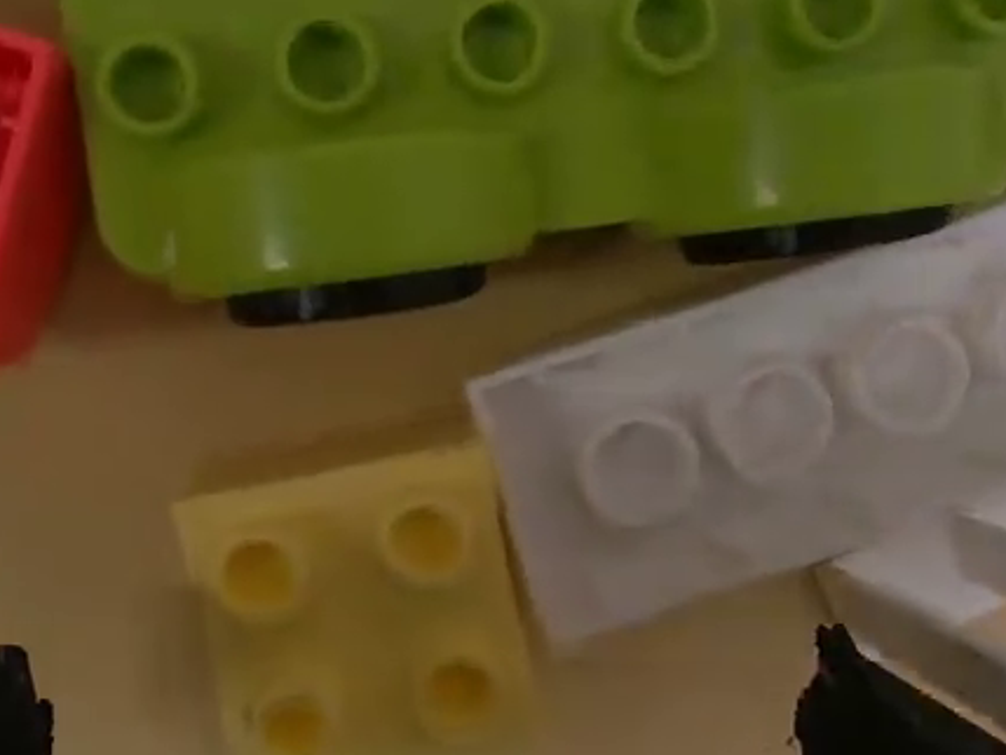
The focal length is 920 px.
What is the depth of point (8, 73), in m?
0.09
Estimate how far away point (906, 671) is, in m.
0.10
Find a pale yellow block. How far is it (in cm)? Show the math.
Pixel: (374, 671)
Endpoints: (217, 676), (518, 614)
Apparent size = √((518 − 217)² + (676 − 614)²) = 307 px
Physical size ≈ 3.1 cm
Distance from the camera = focal length × physical size / apparent size = 920 × 3.1 / 307 = 9.3 cm
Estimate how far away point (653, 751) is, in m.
0.12
